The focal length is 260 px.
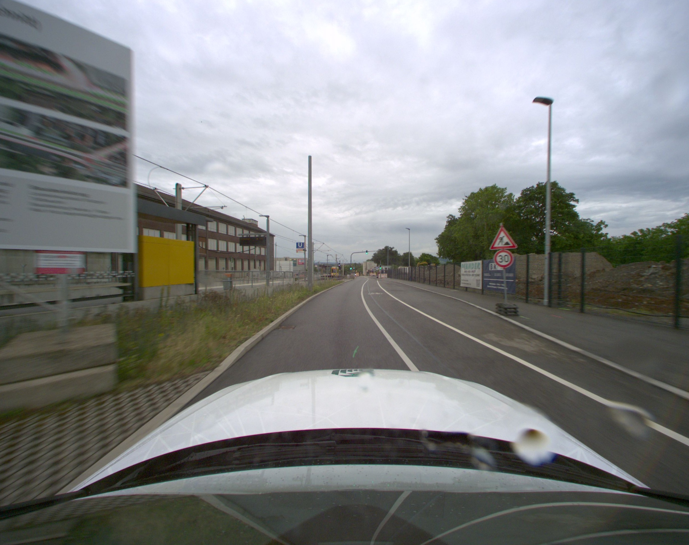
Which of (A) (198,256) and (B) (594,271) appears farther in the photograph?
(B) (594,271)

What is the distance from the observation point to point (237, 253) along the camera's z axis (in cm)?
7238

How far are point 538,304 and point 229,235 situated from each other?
71.0m

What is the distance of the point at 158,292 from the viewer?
8.32m

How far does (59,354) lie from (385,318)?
7158mm

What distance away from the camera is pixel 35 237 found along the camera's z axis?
128 inches

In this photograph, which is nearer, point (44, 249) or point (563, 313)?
point (44, 249)

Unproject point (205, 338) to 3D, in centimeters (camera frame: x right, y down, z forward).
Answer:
(-306, 141, 548)

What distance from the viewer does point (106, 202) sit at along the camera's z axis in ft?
12.2

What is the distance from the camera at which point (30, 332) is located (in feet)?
14.1

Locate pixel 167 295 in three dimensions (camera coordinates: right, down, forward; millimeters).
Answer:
(-6109, 818, 8675)

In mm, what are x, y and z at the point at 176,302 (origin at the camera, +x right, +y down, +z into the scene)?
(-5056, 907, 7556)

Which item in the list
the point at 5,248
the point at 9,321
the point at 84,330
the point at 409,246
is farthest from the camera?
the point at 409,246

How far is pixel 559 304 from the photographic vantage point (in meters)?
10.0

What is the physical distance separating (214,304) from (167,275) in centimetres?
176

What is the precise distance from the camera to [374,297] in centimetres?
1523

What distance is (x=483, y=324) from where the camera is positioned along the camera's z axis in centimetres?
700

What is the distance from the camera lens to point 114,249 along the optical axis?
379 centimetres

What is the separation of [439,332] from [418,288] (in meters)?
16.1

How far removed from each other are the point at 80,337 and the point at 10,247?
133 cm

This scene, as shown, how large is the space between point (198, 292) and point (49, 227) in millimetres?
7124

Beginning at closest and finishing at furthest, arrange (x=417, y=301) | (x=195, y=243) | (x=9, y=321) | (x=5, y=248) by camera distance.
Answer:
(x=5, y=248) → (x=9, y=321) → (x=195, y=243) → (x=417, y=301)
